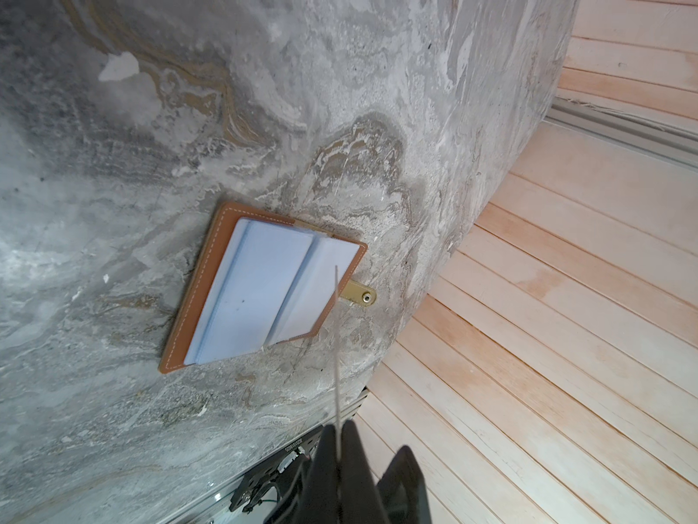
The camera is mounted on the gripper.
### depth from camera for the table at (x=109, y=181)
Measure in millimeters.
It's roughly 109 mm from the lens.

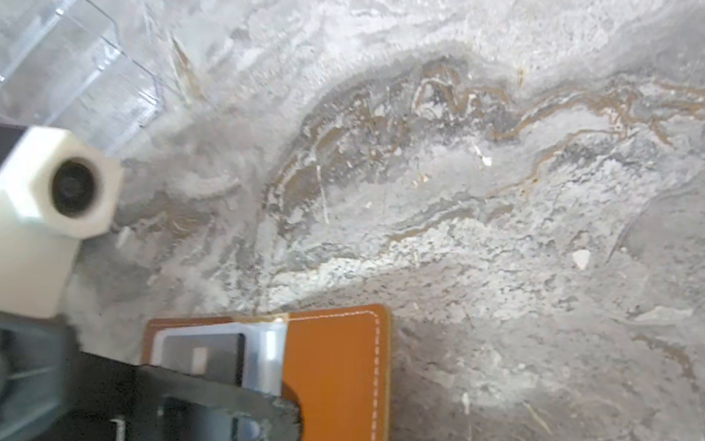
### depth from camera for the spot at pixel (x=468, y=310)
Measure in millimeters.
It's roughly 172 mm from the lens.

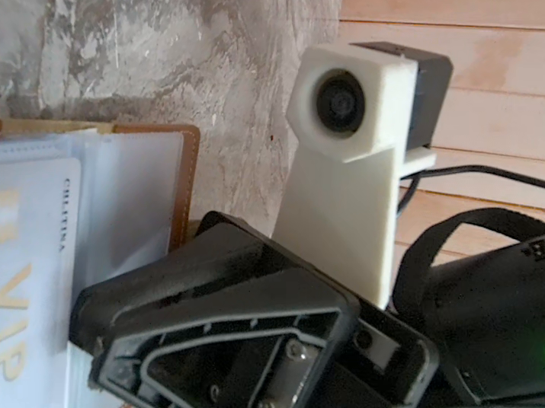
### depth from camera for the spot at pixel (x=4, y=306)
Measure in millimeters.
It's roughly 108 mm from the lens.

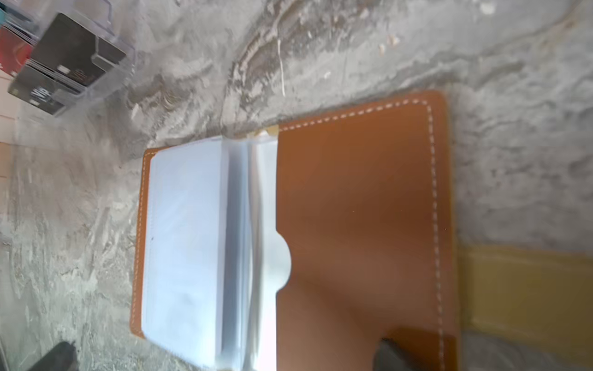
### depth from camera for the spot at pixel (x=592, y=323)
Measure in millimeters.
It's roughly 87 mm from the lens.

